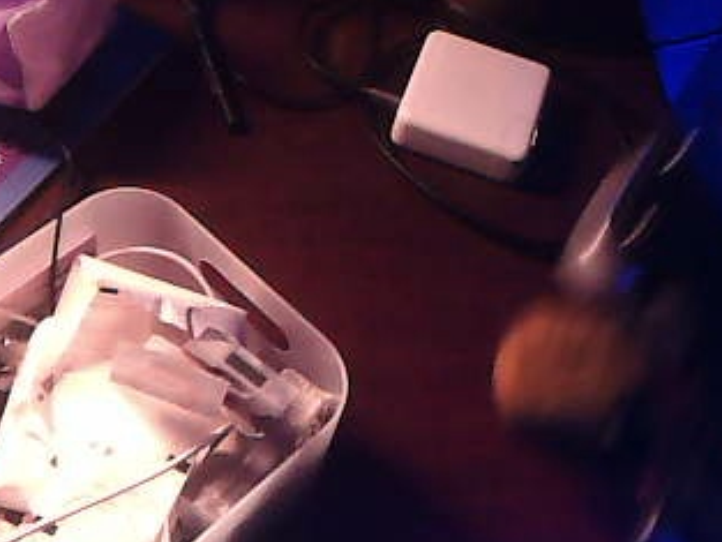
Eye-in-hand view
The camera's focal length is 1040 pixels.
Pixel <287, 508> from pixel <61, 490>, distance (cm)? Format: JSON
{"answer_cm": 11.0}
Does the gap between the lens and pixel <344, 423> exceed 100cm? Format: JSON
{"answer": false}
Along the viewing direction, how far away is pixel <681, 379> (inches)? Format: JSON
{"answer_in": 16.1}
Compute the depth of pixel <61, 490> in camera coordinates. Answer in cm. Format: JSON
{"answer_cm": 40.5}
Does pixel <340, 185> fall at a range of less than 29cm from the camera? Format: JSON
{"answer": false}
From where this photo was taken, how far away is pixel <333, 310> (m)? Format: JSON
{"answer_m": 0.551}
